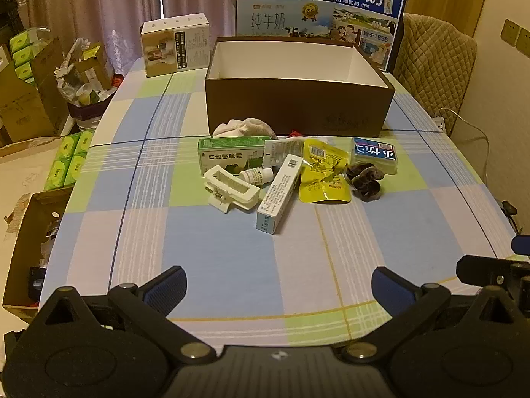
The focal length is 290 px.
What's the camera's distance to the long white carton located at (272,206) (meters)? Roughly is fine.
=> 0.36 m.
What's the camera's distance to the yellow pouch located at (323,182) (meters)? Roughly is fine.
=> 0.43 m.
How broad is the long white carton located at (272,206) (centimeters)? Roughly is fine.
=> 3 cm.
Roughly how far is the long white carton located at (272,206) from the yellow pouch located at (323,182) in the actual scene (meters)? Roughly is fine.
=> 0.11 m.
